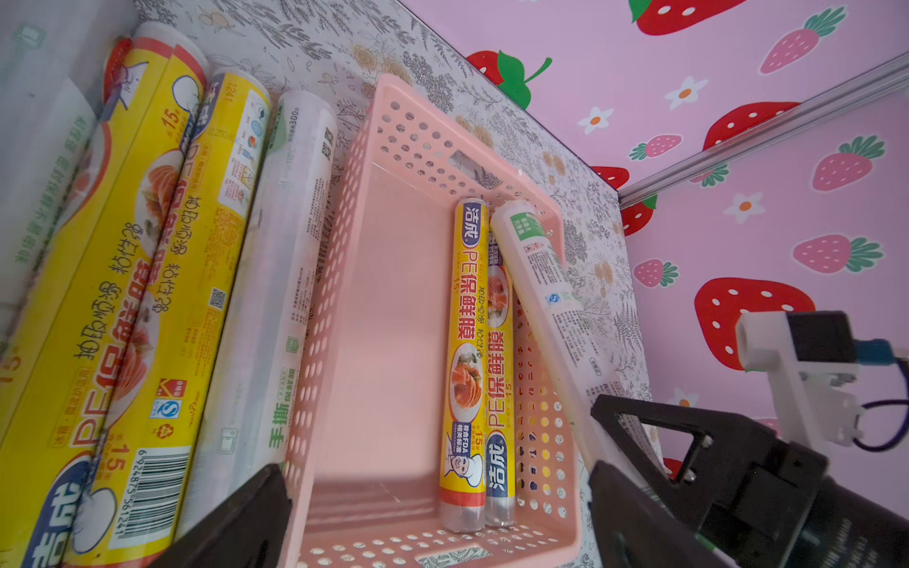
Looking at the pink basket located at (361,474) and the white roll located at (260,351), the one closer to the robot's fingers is the white roll.
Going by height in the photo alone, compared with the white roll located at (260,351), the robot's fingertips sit lower.
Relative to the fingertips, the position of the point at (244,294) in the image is higher.
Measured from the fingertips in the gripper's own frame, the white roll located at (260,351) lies 11.0 cm to the left, 2.7 cm down and 9.4 cm forward.
